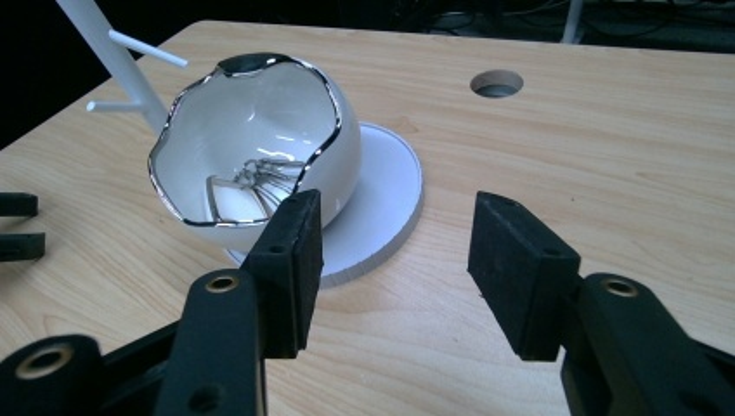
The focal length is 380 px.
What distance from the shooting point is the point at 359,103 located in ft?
1.283

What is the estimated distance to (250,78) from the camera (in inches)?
10.20

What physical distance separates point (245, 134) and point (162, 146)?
6.1 cm

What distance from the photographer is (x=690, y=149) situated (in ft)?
0.898

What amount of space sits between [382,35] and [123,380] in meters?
0.486

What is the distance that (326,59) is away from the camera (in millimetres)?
464

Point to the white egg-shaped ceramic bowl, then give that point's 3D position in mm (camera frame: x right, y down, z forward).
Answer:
(259, 148), at (-85, -47, 297)

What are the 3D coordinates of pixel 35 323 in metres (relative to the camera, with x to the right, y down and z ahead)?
(-0.253, 0.088, 0.285)

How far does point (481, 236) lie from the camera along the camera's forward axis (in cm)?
9.9

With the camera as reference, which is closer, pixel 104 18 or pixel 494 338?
pixel 494 338

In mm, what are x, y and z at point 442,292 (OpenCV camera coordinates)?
(48, 53, 238)

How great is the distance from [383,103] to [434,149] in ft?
0.300

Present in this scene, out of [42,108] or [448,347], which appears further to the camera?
[42,108]

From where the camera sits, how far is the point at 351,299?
24.7 cm

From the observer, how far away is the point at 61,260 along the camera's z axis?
32.5cm

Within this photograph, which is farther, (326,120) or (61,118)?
(61,118)

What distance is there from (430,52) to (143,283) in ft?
1.205

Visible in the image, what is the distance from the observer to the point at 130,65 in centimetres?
28.2
